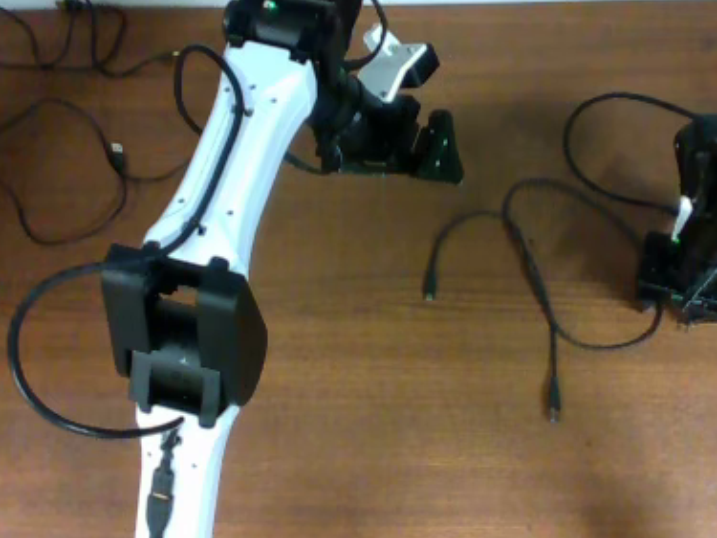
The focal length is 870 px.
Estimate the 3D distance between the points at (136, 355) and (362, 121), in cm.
28.8
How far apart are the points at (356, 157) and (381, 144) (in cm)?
2.8
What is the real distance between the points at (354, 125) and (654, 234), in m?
0.33
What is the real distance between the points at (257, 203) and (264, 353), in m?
0.11
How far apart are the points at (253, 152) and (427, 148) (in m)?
0.21
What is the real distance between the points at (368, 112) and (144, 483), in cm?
35.7
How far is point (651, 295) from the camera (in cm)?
87.6
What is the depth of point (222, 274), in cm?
55.2
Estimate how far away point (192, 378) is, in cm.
59.8
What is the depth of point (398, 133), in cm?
76.6
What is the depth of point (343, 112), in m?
0.74
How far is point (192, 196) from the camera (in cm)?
58.1
